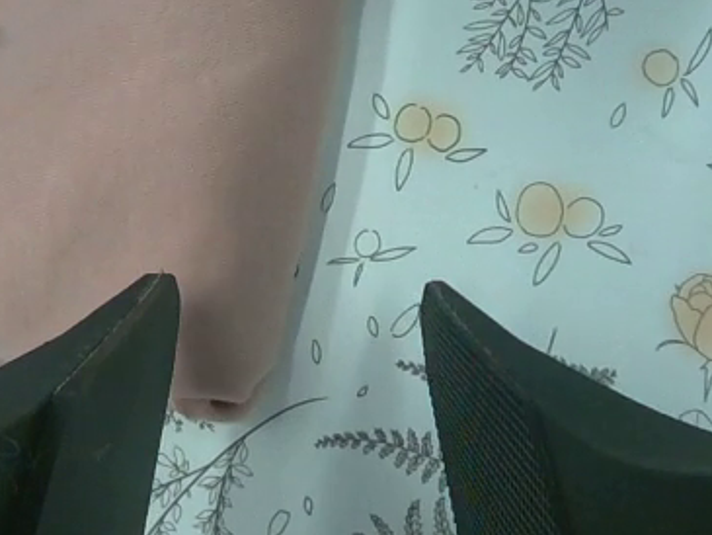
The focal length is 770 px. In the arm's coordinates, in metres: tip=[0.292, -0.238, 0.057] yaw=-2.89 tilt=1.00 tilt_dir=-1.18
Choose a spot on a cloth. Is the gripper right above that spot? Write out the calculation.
Cloth: pixel (574, 205)
Where the gripper would land: (329, 293)
Offset right in the image ≈ 0.058 m
Offset up in the image ≈ 0.020 m
Image right, in the arm's axes = (cos(yaw), sin(yaw)) = (cos(-2.89), sin(-2.89)) = (-0.969, -0.249)
Image up, in the arm's axes = (-sin(yaw), cos(yaw)) = (0.249, -0.969)
Move = offset right * image right + offset up * image up = 0.058 * (-0.969, -0.249) + 0.020 * (0.249, -0.969) = (-0.051, -0.034) m
Goal = tip + move = (0.292, -0.238) + (-0.051, -0.034) = (0.241, -0.272) m
Length of the move = sqrt((-0.051)^2 + (-0.034)^2) = 0.061 m
Lined up (within 0.02 m)? 0.061 >= 0.02, so no
